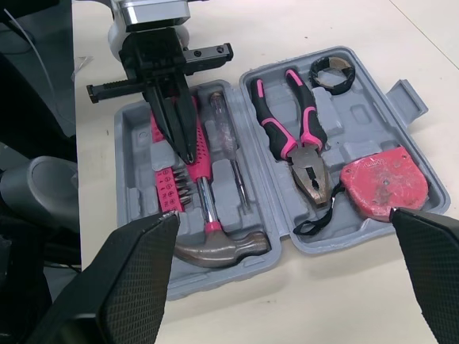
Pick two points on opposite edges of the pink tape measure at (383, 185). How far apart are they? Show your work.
Physical size: about 5.8 cm
Edges: (351, 199), (420, 171)
Size in the image = sqrt((420 - 351)^2 + (199 - 171)^2) = 74 px
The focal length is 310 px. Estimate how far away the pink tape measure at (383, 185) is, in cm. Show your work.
Depth = focal length * physical size / size in the image = 310 * 5.8 / 74 = 24.3 cm
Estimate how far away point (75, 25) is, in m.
0.43
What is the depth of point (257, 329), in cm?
21.2
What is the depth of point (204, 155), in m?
0.27
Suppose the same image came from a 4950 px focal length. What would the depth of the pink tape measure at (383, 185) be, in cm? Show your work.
Depth = focal length * physical size / size in the image = 4950 * 5.8 / 74 = 388.0 cm
